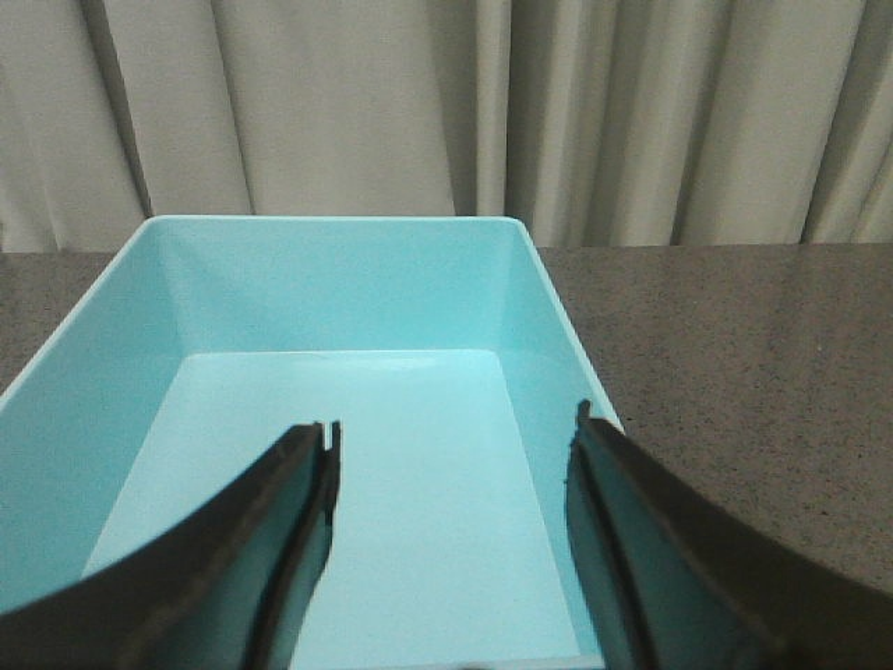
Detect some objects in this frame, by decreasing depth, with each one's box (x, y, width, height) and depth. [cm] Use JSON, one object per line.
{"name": "gray curtain", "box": [0, 0, 893, 251], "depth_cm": 64.7}
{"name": "light blue plastic bin", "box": [0, 216, 617, 454], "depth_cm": 46.8}

